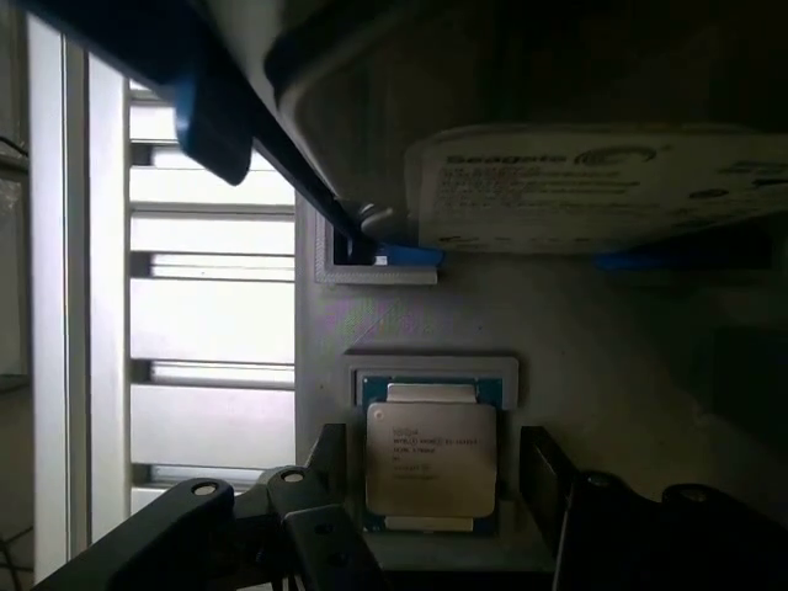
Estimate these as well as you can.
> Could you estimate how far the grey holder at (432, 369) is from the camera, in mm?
Looks like 159 millimetres.
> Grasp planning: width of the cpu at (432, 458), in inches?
Around 1.7 inches across.
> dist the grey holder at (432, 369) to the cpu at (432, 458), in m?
I get 0.028 metres.
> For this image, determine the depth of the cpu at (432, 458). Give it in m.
0.155 metres.
